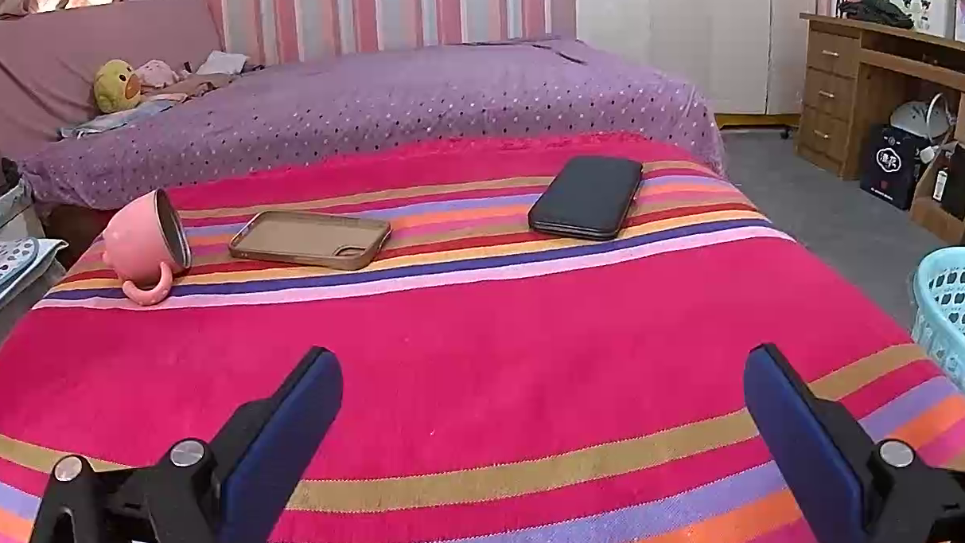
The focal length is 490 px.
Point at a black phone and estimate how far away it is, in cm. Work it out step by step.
Location: (586, 195)
Endpoints: (543, 193), (634, 201)
Size in pixels = sqrt((634 - 543)^2 + (201 - 193)^2) = 91 px
Actual size: about 8.4 cm
Distance = focal length * actual size / size in pixels = 490 * 8.4 / 91 = 45.2 cm
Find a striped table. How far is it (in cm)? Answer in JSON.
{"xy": [501, 345], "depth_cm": 28.4}
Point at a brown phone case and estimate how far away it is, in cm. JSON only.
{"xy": [310, 239], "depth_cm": 40.8}
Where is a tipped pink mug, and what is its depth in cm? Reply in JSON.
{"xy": [143, 249], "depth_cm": 31.3}
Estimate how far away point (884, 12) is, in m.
1.665
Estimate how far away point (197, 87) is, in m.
1.760
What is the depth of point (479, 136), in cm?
112.2
